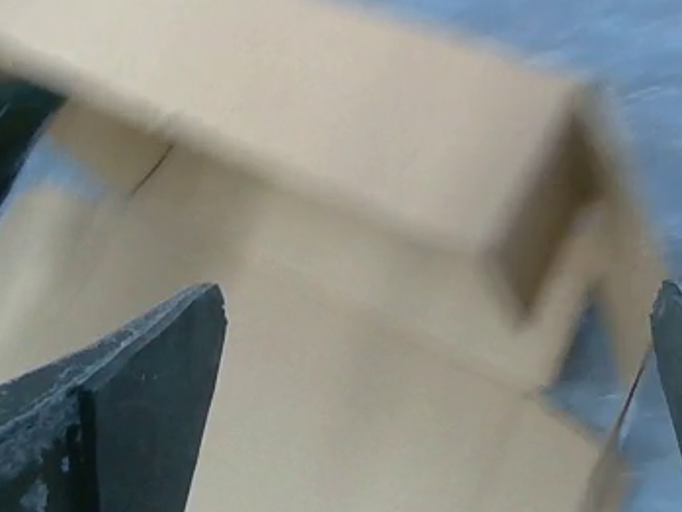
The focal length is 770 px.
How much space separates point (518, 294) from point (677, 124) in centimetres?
20.8

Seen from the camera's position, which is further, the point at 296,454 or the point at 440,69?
the point at 296,454

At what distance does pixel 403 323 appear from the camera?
0.39 m

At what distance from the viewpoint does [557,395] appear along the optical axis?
36.0 cm

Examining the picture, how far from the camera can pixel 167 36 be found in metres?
0.25

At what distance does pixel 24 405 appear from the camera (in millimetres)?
96

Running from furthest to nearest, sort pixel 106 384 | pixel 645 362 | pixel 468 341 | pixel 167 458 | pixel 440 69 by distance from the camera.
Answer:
pixel 468 341, pixel 645 362, pixel 440 69, pixel 167 458, pixel 106 384

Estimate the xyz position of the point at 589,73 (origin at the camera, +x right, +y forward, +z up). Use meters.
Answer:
(0.136, 0.401, 0.100)

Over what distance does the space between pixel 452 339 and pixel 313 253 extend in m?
0.09

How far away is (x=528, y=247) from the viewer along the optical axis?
0.22m

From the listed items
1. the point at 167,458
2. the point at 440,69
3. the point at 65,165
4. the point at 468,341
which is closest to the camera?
the point at 167,458

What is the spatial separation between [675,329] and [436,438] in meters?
0.25

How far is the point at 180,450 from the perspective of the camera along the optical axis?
0.438ft

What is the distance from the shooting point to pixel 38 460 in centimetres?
8.9

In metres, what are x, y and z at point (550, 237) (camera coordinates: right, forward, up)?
(0.065, 0.233, 0.006)

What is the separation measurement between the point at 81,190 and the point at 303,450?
0.677 ft

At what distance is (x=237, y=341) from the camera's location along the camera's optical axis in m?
0.41

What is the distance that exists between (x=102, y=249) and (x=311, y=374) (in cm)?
14.7

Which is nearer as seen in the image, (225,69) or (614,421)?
(225,69)

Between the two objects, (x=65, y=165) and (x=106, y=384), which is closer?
(x=106, y=384)

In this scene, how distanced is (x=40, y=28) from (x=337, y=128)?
0.382 ft

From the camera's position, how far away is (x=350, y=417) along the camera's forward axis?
15.20 inches

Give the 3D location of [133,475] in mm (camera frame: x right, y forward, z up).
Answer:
(-29, 115, -31)
